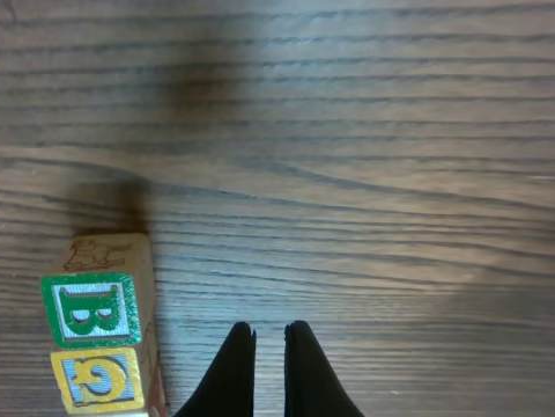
closer one? point column 220, row 73 / point column 467, row 322
Answer:
point column 220, row 73
closer one? point column 213, row 173 / point column 463, row 242
Answer:
point column 213, row 173
closer one? point column 269, row 400 / point column 527, row 90
Answer:
point column 527, row 90
how far apart point column 463, row 242 and point column 220, row 73
Use centimeters. Leave out the unit.
Answer:
12.6
